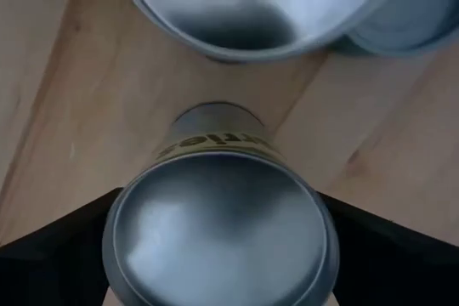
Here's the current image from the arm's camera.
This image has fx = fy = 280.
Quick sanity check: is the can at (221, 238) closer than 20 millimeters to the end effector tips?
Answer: No
